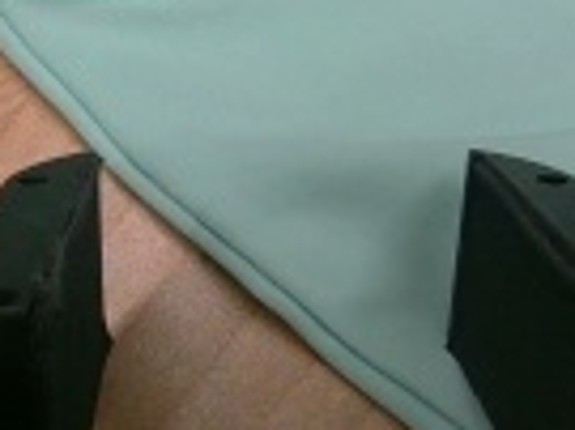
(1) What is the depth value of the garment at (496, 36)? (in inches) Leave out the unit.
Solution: 4.6
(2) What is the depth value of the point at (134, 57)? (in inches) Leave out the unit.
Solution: 4.5
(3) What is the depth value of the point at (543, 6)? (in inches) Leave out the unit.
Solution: 4.8
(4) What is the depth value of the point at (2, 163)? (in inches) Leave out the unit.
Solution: 4.7
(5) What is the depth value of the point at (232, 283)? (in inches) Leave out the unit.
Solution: 4.2
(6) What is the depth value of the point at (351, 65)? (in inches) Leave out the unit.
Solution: 4.5
